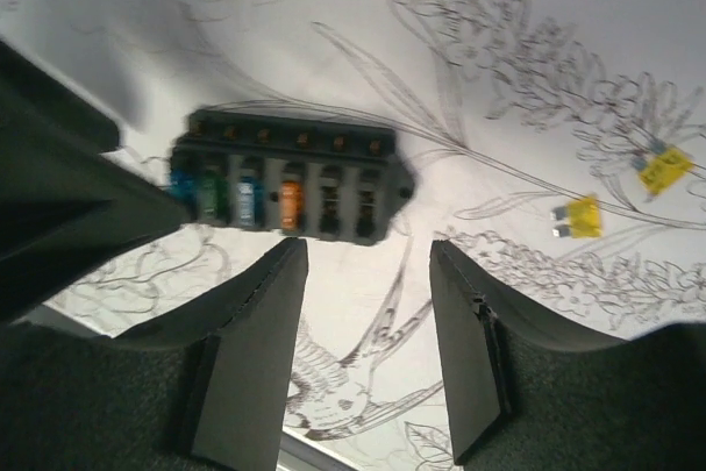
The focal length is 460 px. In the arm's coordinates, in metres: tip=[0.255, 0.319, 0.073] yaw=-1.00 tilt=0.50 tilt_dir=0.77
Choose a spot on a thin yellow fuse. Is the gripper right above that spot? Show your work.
Thin yellow fuse: pixel (662, 173)
Spot straight below the gripper: (371, 203)
Error right in the image ≈ 0.122 m
Error up in the image ≈ 0.008 m
Image right, in the arm's axes = (cos(yaw), sin(yaw)) = (cos(-1.00), sin(-1.00)) = (0.540, -0.841)
Image up, in the arm's axes = (-sin(yaw), cos(yaw)) = (0.841, 0.540)
Move = error right * image right + error up * image up = 0.122 * (0.540, -0.841) + 0.008 * (0.841, 0.540) = (0.073, -0.098) m
New position = tip + move = (0.255, 0.319) + (0.073, -0.098) = (0.328, 0.221) m
Length of the move = sqrt(0.073^2 + (-0.098)^2) = 0.122 m
Lined up (within 0.02 m)? 0.122 >= 0.02, so no
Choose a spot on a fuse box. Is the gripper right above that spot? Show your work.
Fuse box: pixel (328, 180)
Spot straight below the gripper: (371, 203)
Error right in the image ≈ -0.016 m
Error up in the image ≈ 0.010 m
Image right, in the arm's axes = (cos(yaw), sin(yaw)) = (cos(-1.00), sin(-1.00)) = (0.540, -0.841)
Image up, in the arm's axes = (-sin(yaw), cos(yaw)) = (0.841, 0.540)
Move = error right * image right + error up * image up = -0.016 * (0.540, -0.841) + 0.010 * (0.841, 0.540) = (0.000, 0.019) m
New position = tip + move = (0.255, 0.319) + (0.000, 0.019) = (0.255, 0.338) m
Length of the move = sqrt(0.000^2 + 0.019^2) = 0.019 m
Lined up (within 0.02 m)? 0.019 < 0.02, so yes
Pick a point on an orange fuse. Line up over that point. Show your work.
Orange fuse: pixel (292, 194)
Spot straight below the gripper: (371, 203)
Error right in the image ≈ -0.030 m
Error up in the image ≈ 0.005 m
Image right, in the arm's axes = (cos(yaw), sin(yaw)) = (cos(-1.00), sin(-1.00)) = (0.540, -0.841)
Image up, in the arm's axes = (-sin(yaw), cos(yaw)) = (0.841, 0.540)
Move = error right * image right + error up * image up = -0.030 * (0.540, -0.841) + 0.005 * (0.841, 0.540) = (-0.012, 0.028) m
New position = tip + move = (0.255, 0.319) + (-0.012, 0.028) = (0.243, 0.347) m
Length of the move = sqrt((-0.012)^2 + 0.028^2) = 0.030 m
Lined up before moving (within 0.02 m)? 0.030 >= 0.02, so no
